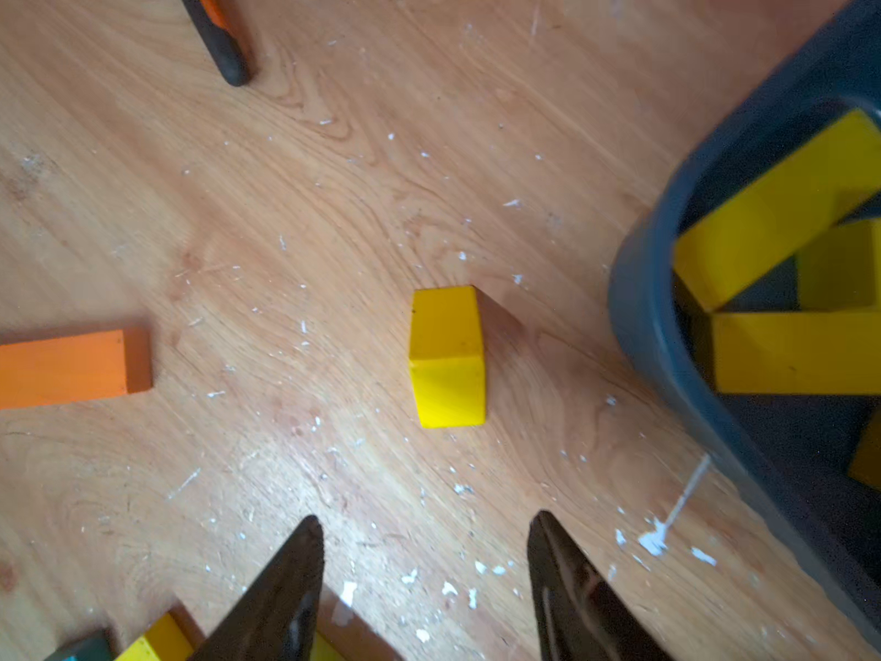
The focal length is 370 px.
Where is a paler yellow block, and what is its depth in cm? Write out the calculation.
Position in the image: (846, 163)
Edge pixels: (760, 176), (808, 242)
Apparent size = √((808 − 760)² + (242 − 176)²) = 82 px
Real size ≈ 2.9 cm
Depth = focal length × real size ÷ apparent size = 370 × 2.9 ÷ 82 = 13.1 cm
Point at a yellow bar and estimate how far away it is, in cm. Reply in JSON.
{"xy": [761, 352], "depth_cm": 13.9}
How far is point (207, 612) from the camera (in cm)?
17.6
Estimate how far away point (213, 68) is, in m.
0.189
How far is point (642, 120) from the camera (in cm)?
16.7
